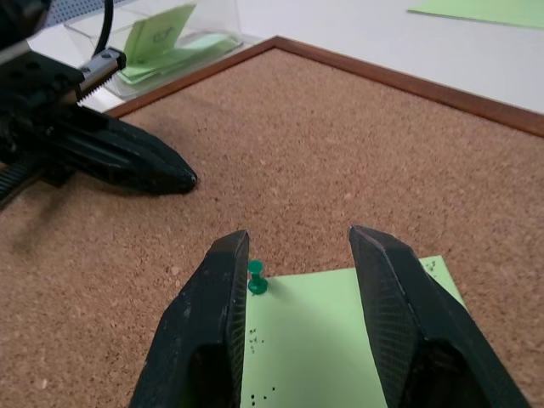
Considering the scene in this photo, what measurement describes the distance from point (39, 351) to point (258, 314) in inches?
3.32

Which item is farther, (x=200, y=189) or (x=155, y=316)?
(x=200, y=189)

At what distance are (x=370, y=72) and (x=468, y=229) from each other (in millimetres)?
148

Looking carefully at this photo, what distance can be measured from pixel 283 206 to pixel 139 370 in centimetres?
8.9

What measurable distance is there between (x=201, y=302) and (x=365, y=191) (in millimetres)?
113

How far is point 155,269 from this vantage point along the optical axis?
14.4 centimetres

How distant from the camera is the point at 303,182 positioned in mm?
169

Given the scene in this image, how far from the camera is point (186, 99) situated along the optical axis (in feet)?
0.846

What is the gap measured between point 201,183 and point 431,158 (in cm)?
11.9

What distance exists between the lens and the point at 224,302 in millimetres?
65

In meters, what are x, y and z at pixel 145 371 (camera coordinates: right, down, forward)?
(-0.020, 0.027, 0.054)

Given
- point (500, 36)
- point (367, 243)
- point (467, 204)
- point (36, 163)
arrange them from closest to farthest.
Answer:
point (367, 243), point (467, 204), point (36, 163), point (500, 36)

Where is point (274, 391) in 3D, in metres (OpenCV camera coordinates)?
(0.002, 0.057, 0.103)

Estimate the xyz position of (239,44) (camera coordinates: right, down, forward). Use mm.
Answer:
(-30, -170, 348)

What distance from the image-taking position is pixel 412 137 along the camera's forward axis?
0.182 metres

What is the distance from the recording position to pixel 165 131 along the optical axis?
22.7 centimetres

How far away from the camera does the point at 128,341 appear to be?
0.123 meters

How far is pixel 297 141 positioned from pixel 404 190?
2.67 inches

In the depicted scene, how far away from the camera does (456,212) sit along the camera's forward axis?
0.464 feet

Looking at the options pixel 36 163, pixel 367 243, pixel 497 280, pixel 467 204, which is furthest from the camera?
pixel 36 163

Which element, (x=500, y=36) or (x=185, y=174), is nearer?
(x=185, y=174)

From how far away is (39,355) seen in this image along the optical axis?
124 mm
